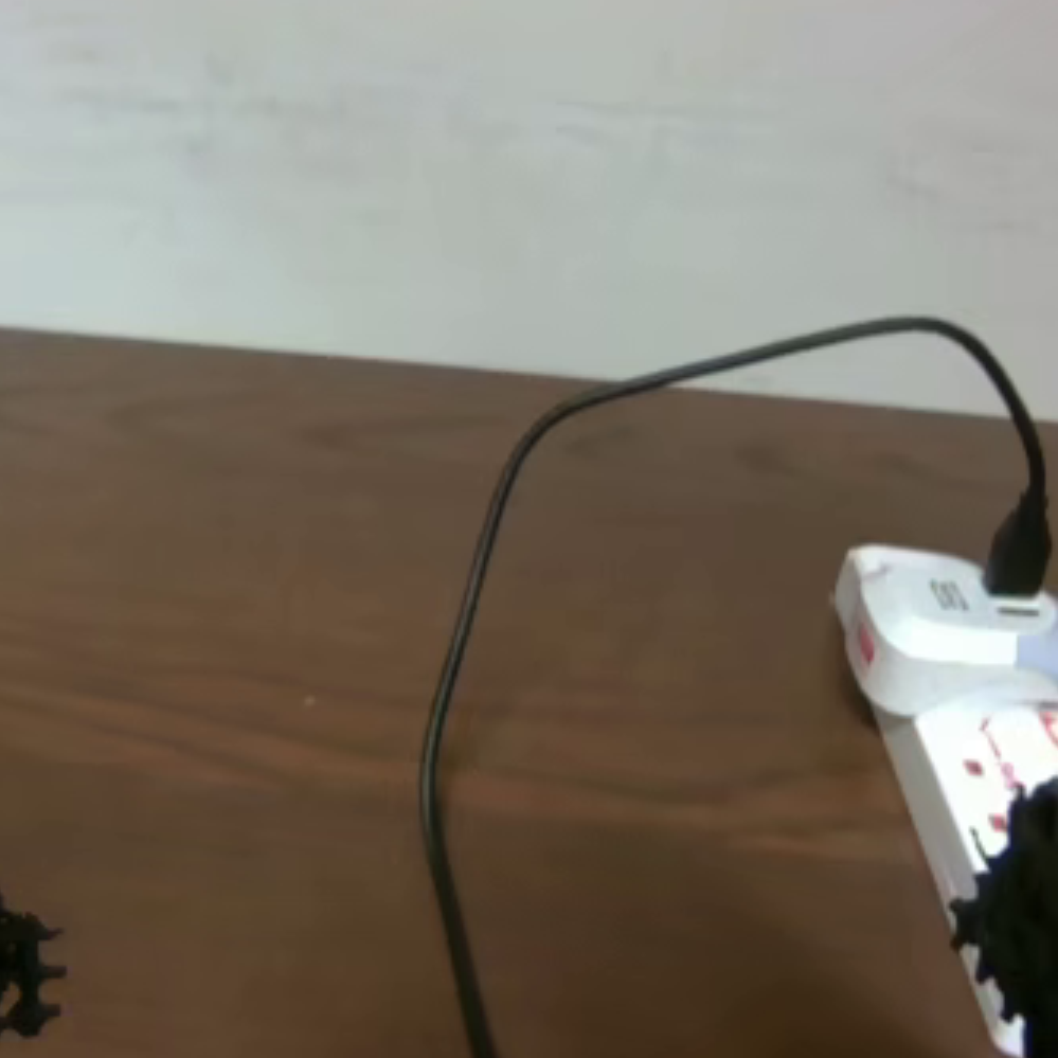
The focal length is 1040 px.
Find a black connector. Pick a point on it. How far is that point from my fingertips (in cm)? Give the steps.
Where the fingertips would meet: pixel (468, 895), depth ≈ 9.5 cm
Black connector: pixel (1021, 554), depth ≈ 33.1 cm
Forward = object depth - fingertip depth = 33.1 - 9.5 = 23.6 cm
Right of the fingertips ≈ 17.8 cm
Down from the fingertips ≈ -2.3 cm
Total distance = sqrt(forward^2 + right^2 + down^2) = sqrt(23.6^2 + 17.8^2 + (-2.3)^2) = 29.6 cm
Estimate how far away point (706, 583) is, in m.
0.431
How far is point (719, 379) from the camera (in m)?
0.609
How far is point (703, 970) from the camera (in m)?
0.277
